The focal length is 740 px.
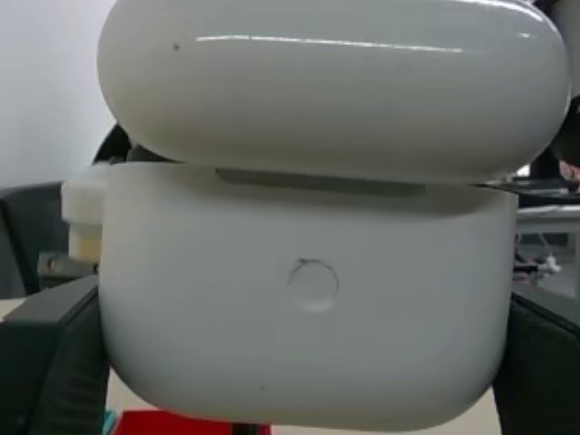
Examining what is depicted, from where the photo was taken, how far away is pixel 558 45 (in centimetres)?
8.0

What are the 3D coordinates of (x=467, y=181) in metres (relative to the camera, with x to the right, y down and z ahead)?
(0.020, -0.004, 0.084)

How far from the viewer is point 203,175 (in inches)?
3.41

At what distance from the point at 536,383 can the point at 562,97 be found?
32mm

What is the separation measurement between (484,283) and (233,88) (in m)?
0.037

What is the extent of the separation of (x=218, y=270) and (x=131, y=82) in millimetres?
24

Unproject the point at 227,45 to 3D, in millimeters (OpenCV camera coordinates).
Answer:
(-6, -17, 75)

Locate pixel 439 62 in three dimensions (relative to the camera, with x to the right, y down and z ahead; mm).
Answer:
(15, -16, 76)

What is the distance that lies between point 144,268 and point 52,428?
0.076ft

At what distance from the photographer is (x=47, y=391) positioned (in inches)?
2.69

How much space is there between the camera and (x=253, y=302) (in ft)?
0.279

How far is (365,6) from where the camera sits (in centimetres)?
7.7

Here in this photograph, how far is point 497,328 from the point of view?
8.8 centimetres

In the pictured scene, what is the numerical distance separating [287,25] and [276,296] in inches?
1.19

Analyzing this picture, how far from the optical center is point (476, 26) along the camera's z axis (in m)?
0.077

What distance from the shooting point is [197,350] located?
0.281 ft

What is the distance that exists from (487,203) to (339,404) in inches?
1.15

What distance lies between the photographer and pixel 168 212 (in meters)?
0.086
